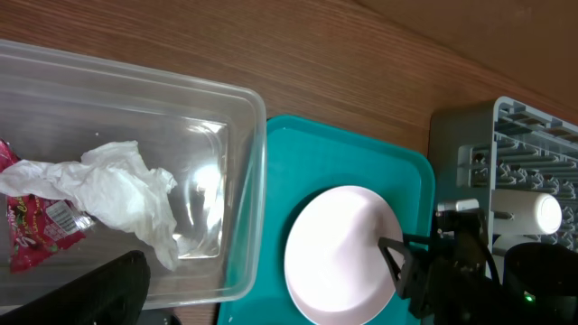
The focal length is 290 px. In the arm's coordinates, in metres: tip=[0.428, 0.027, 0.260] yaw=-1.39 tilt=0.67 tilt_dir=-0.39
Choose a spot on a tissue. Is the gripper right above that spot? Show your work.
Tissue: at (117, 190)
Going straight down, the gripper lands at: (197, 211)
Offset right in the picture ~ -0.076 m
Offset up in the picture ~ 0.024 m
Picture right, in the arm's axes = (cos(yaw), sin(yaw)) = (cos(-1.39), sin(-1.39)) = (0.180, -0.984)
Picture up, in the arm's axes = (-sin(yaw), cos(yaw)) = (0.984, 0.180)
Move = offset right * picture right + offset up * picture up = -0.076 * (0.180, -0.984) + 0.024 * (0.984, 0.180) = (0.010, 0.079) m
Goal = tip + move = (0.428, 0.027) + (0.010, 0.079) = (0.438, 0.106) m
Distance to move = sqrt(0.010**2 + 0.079**2) = 0.080 m
Lined up (within 0.02 m)? 0.080 >= 0.02, so no
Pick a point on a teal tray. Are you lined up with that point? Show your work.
Teal tray: at (321, 157)
Going straight down, the gripper lands at: (197, 211)
Offset right in the picture ~ 0.162 m
Offset up in the picture ~ 0.072 m
Picture right, in the arm's axes = (cos(yaw), sin(yaw)) = (cos(-1.39), sin(-1.39)) = (0.180, -0.984)
Picture up, in the arm's axes = (-sin(yaw), cos(yaw)) = (0.984, 0.180)
Move = offset right * picture right + offset up * picture up = 0.162 * (0.180, -0.984) + 0.072 * (0.984, 0.180) = (0.100, -0.146) m
Goal = tip + move = (0.428, 0.027) + (0.100, -0.146) = (0.528, -0.119) m
Distance to move = sqrt(0.100**2 + (-0.146)**2) = 0.177 m
Lined up (within 0.02 m)? 0.177 >= 0.02, so no
